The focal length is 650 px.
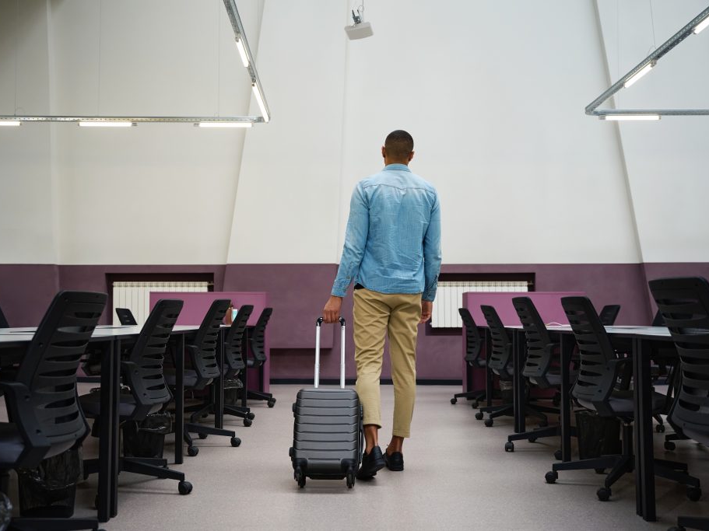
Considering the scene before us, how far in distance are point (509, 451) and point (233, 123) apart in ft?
15.7

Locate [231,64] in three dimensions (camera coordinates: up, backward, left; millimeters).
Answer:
(2724, -8843, 1669)

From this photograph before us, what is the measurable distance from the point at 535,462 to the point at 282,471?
1485mm

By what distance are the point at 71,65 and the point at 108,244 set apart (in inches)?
100

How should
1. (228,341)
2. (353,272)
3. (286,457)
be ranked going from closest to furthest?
(353,272), (286,457), (228,341)

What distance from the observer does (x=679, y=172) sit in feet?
27.8

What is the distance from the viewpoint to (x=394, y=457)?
348 centimetres

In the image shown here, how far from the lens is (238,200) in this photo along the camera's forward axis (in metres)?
8.43

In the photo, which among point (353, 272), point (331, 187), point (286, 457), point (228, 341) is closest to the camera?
point (353, 272)

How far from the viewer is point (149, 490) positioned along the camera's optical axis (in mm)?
3110

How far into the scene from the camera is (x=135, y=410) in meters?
2.90

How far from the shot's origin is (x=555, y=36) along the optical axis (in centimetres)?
883

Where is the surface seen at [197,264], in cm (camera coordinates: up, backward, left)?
(1, -874, 211)

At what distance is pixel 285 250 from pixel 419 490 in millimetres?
5535

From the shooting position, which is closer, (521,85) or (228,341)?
(228,341)

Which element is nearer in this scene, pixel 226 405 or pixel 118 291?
pixel 226 405

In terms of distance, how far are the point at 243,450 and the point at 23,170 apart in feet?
20.8

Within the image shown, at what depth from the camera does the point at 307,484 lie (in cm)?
320

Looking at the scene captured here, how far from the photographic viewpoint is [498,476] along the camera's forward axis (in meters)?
3.49

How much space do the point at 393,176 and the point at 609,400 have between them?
1.50 metres

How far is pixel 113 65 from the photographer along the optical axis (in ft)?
29.1

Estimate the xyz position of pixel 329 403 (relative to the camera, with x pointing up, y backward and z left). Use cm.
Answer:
(-64, -302, 12)

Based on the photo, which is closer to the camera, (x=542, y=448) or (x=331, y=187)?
(x=542, y=448)
